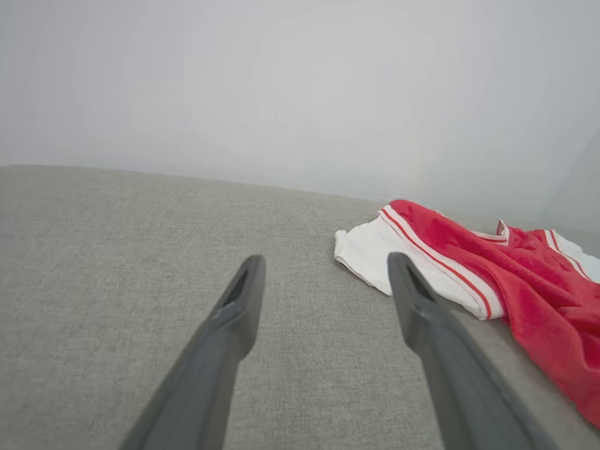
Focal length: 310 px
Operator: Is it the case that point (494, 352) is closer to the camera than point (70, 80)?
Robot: yes
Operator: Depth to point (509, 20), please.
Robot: 44.1cm
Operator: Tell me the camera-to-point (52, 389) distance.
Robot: 17.1cm
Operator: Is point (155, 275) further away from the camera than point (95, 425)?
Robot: yes
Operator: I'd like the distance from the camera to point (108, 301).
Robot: 21.9cm
